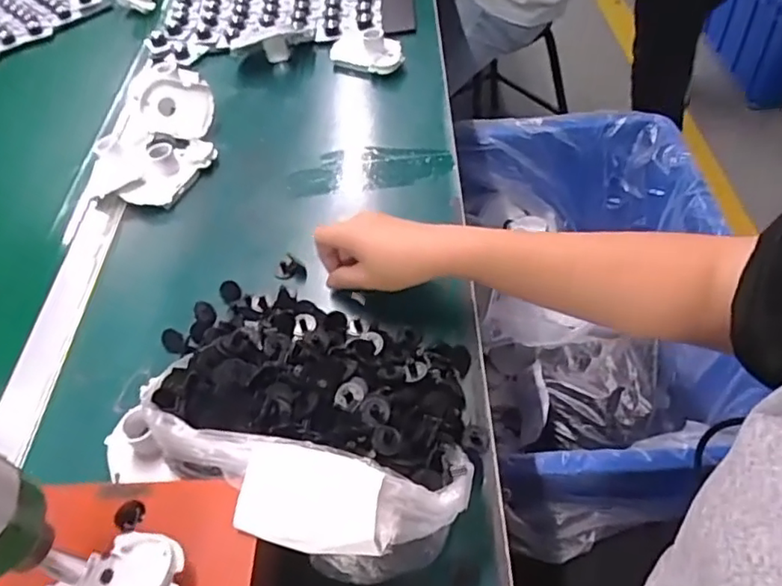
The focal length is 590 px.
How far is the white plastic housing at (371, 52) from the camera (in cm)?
74.2
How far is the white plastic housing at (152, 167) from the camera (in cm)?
63.0
